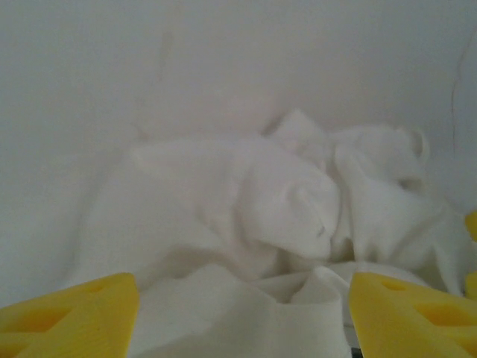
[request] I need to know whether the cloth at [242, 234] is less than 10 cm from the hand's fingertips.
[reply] Yes.
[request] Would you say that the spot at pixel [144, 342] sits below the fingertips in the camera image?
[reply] Yes.
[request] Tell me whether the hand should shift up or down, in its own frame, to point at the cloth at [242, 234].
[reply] Down.
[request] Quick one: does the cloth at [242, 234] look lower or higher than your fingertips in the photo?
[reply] Higher.
